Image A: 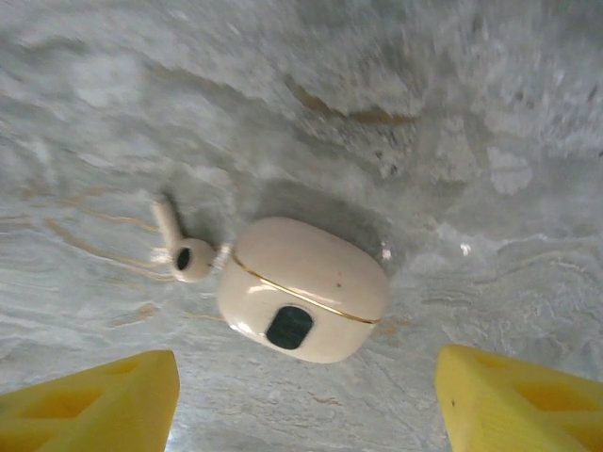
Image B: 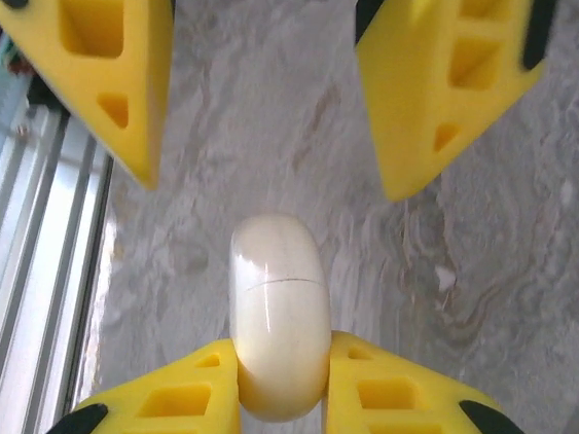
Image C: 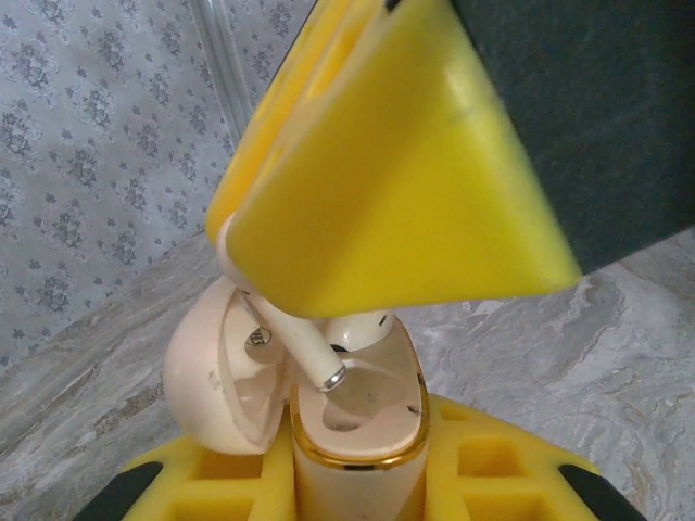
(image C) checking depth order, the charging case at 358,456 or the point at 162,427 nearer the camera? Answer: Looks like the charging case at 358,456.
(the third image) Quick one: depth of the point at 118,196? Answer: Maybe 62.7 centimeters.
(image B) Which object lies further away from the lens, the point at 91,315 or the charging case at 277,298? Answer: Probably the point at 91,315.
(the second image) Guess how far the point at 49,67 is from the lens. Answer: Approximately 6.7 centimeters.
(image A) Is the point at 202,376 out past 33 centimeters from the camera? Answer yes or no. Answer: no
